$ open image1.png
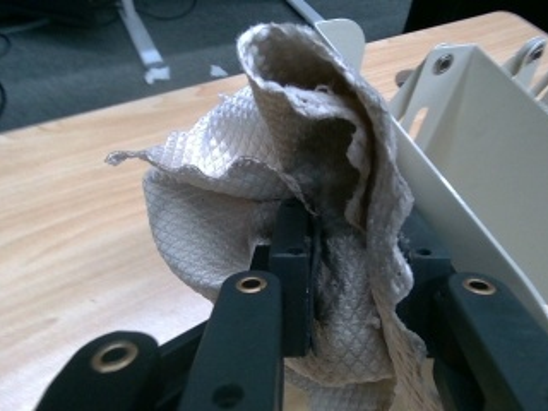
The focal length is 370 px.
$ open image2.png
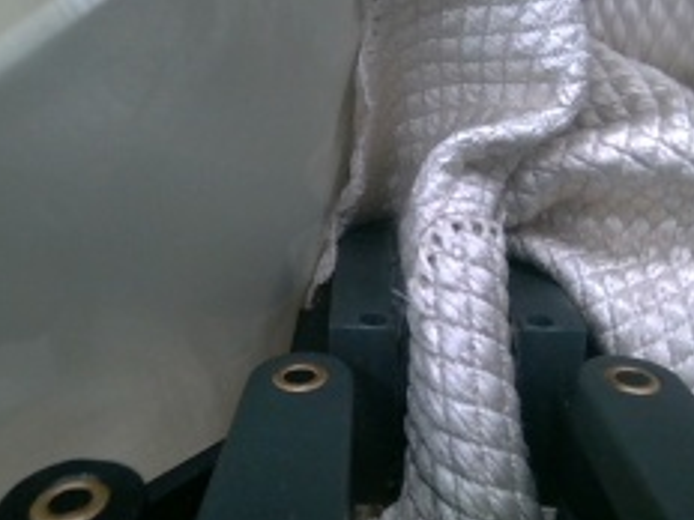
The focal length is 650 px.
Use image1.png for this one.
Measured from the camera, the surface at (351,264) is 8.6 cm away.
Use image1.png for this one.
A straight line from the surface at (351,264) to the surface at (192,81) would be 137.1 cm long.
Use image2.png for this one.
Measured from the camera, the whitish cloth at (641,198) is 8.3 cm away.
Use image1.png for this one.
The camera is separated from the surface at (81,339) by 22.6 cm.
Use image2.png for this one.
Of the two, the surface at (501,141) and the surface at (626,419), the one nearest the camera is the surface at (626,419).
